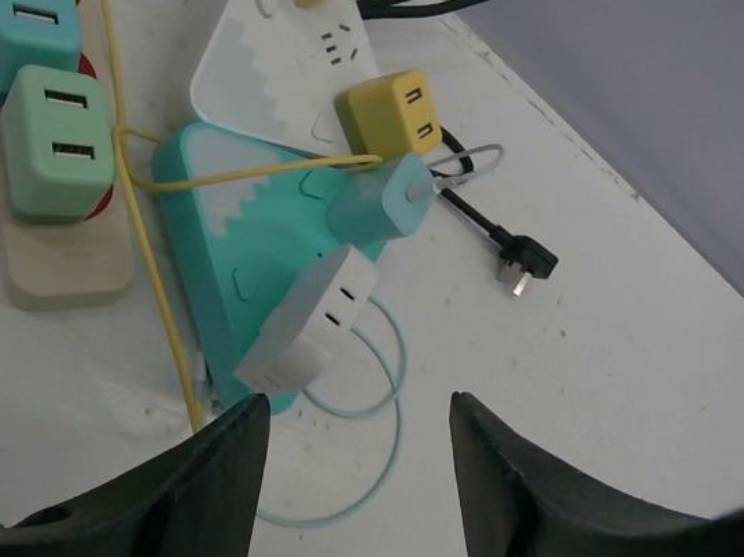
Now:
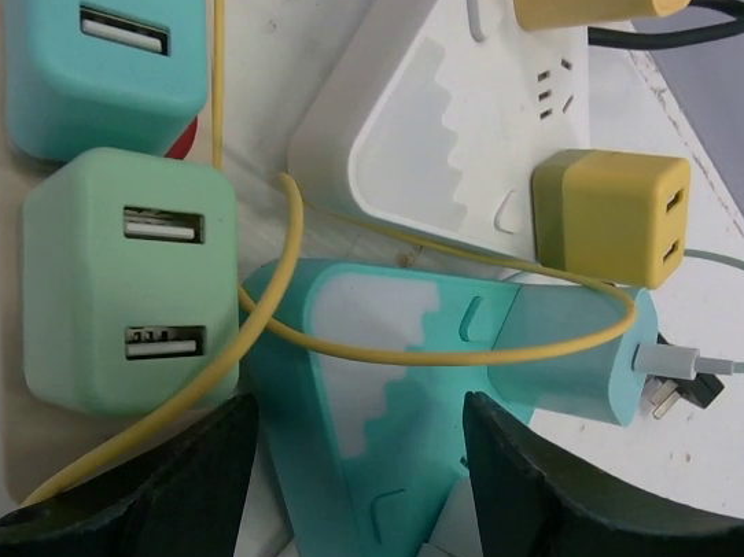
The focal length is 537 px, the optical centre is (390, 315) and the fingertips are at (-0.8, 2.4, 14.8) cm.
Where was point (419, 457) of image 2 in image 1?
[271, 256]
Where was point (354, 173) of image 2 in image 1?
[195, 100]
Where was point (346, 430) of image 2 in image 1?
[213, 222]
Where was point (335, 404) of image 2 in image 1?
[206, 210]
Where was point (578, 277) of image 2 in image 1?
[375, 160]
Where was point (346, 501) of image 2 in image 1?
[214, 267]
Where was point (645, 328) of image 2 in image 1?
[417, 175]
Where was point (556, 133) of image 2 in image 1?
[348, 73]
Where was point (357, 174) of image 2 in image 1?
[197, 101]
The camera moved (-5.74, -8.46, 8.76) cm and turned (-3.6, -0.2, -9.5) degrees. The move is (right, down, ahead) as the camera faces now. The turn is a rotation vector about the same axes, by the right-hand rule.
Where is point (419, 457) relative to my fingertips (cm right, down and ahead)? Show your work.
In image 1: (271, 256)
Lens distortion: small
With the camera's turn undone = (271, 256) rotated by (3.6, 0.2, 9.5) degrees = (286, 203)
Shift in y = 203 − 457 = -254 px
Pixels from centre = 203 − 315 = -112 px
Depth = (focal length × move down − pixels from centre × move ahead) / shift = (537 × (-8.46) − (-112) × 8.76) / (-254) = (-4543.02 − (-981.12)) / (-254) = -3561.9 / (-254) = 14.0 cm
Right of the camera = (x − centre x) × depth / focal length = (419 − 390) × 14.0 / 537 = 0.8 cm
Down from the camera = (y − centre y) × depth / focal length = (457 − 315) × 14.0 / 537 = 3.7 cm
Offset = (right, down, depth) − fingertips = (0.8, 3.7, 14.0) − (-0.8, 2.4, 14.8) = (1.6, 1.3, -0.8) cm
If I closed now, would that point be between the fingertips? yes
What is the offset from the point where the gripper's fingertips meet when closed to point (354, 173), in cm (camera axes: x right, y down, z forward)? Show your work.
In image 1: (195, 100)
Lens distortion: small
With the camera's turn undone = (195, 100) rotated by (3.6, 0.2, 9.5) degrees = (233, 30)
Shift in y = 30 − 173 = -143 px
Pixels from centre = 30 − 315 = -285 px
Depth = (focal length × move down − pixels from centre × move ahead) / shift = (537 × (-8.46) − (-285) × 8.76) / (-143) = (-4543.02 − (-2496.6)) / (-143) = -2046.42 / (-143) = 14.3 cm
Right of the camera = (x − centre x) × depth / focal length = (354 − 390) × 14.3 / 537 = -1.0 cm
Down from the camera = (y − centre y) × depth / focal length = (173 − 315) × 14.3 / 537 = -3.8 cm
Offset = (right, down, depth) − fingertips = (-1.0, -3.8, 14.3) − (-0.8, 2.4, 14.8) = (-0.2, -6.2, -0.5) cm
If I closed now, would that point be between the fingertips? no
